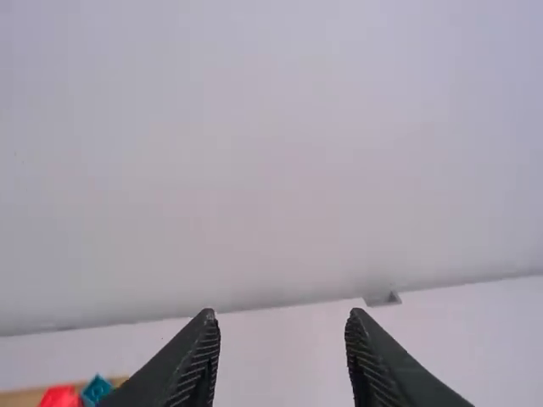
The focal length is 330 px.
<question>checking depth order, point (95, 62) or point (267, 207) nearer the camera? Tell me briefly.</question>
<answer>That would be point (95, 62).</answer>
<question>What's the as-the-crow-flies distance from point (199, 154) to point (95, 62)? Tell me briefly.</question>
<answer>The distance is about 18.6 cm.</answer>
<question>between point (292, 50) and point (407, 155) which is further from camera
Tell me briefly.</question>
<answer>point (407, 155)</answer>
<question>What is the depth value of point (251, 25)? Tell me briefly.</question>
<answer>Maybe 45.7 cm.</answer>
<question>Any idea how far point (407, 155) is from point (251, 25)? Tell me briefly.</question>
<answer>About 32.1 cm apart.</answer>
